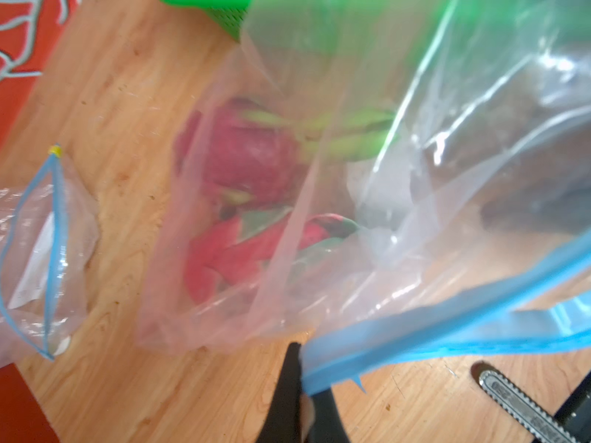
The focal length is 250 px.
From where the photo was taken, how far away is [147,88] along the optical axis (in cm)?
31.9

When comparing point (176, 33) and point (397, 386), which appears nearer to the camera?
point (397, 386)

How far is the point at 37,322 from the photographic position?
294 millimetres

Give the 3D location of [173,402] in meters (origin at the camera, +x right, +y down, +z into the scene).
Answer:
(-0.133, 0.184, 0.277)

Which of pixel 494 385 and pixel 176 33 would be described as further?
pixel 176 33

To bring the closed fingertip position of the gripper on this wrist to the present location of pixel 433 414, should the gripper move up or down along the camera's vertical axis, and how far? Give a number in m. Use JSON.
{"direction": "down", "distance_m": 0.101}

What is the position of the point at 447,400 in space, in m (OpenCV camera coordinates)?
(0.124, 0.136, 0.204)

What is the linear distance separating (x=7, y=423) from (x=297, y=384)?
48.9 cm

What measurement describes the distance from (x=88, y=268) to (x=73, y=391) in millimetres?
143

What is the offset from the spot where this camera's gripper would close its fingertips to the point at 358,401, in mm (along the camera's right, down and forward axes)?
(54, 101, 127)

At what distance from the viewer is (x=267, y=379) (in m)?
0.248

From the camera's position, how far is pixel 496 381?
19.0 cm

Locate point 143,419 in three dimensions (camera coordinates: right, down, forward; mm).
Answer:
(-170, 207, 287)

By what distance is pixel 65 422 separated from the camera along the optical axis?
12.62 inches

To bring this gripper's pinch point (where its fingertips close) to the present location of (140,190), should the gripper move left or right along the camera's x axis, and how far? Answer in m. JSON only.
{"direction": "left", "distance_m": 0.194}

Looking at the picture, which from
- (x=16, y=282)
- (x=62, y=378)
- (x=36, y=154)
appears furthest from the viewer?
(x=36, y=154)

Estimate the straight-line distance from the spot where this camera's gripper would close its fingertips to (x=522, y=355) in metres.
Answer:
0.203

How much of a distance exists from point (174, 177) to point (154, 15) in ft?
0.706

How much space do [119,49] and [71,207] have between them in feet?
0.699

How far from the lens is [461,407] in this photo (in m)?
0.201

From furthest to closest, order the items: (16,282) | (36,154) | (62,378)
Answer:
(36,154), (62,378), (16,282)

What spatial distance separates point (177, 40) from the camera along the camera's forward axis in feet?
1.019

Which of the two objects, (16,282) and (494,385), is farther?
(16,282)

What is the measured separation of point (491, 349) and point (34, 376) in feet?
1.743

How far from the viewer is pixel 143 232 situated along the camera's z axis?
305 mm

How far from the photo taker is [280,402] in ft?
0.223

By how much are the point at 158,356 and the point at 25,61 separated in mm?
451
